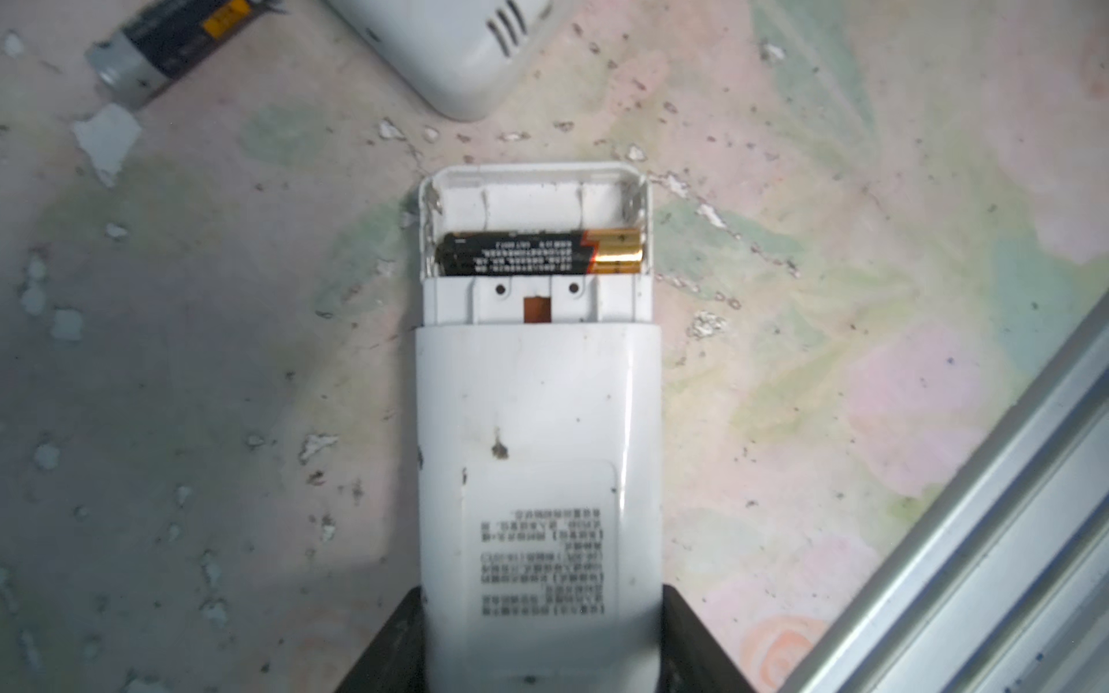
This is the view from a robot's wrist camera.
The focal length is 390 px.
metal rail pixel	(972, 540)
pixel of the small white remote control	(540, 432)
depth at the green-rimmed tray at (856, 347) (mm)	Not found
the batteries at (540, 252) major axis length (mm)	46
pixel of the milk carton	Not in view
